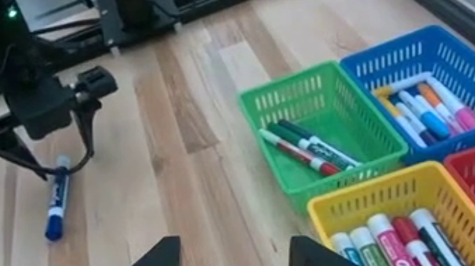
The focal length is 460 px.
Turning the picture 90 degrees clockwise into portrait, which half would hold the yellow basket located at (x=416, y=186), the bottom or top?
bottom
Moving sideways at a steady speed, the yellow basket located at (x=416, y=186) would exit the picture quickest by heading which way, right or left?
right
